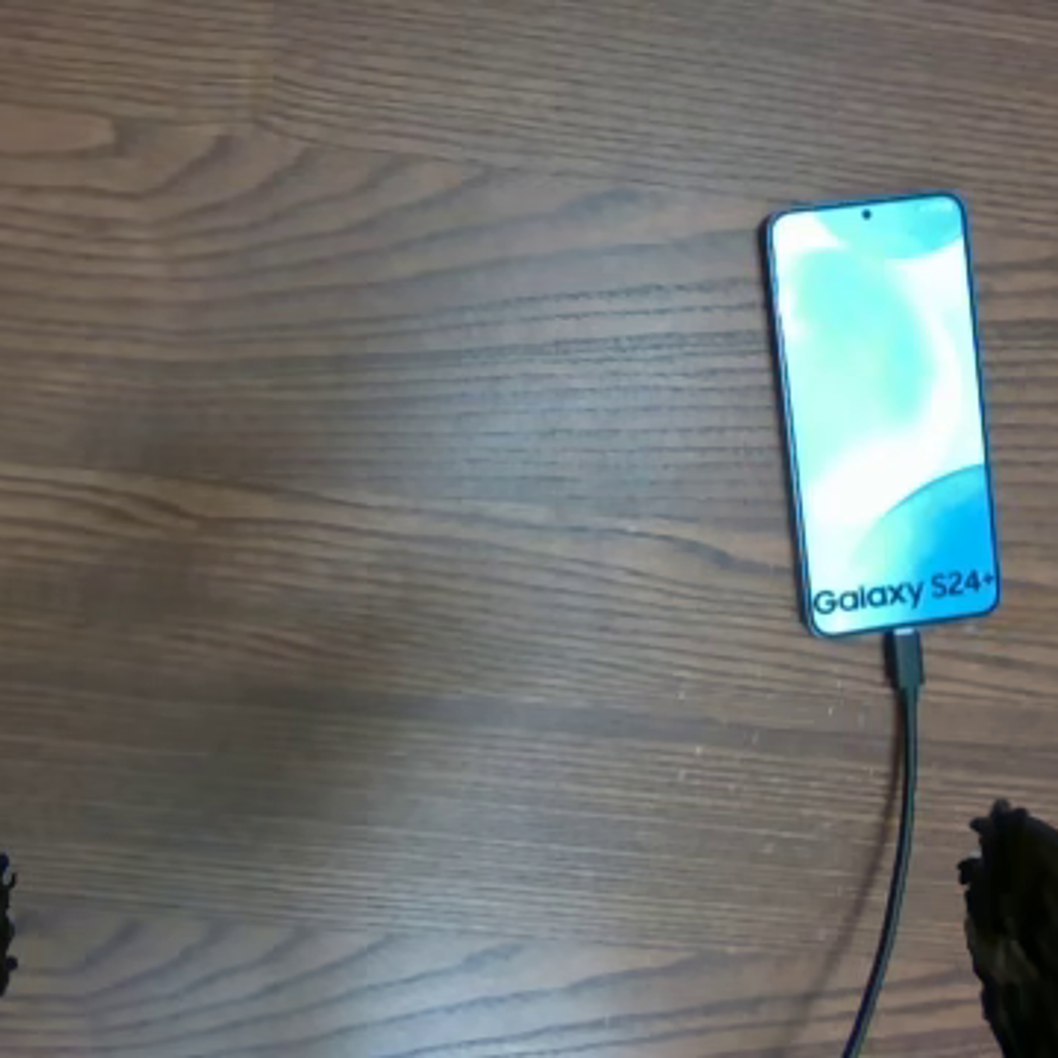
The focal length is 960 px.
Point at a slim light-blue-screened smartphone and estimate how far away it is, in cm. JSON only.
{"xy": [868, 260], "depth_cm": 34.3}
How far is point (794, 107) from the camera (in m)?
0.348
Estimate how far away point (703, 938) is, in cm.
36.6
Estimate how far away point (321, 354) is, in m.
0.340
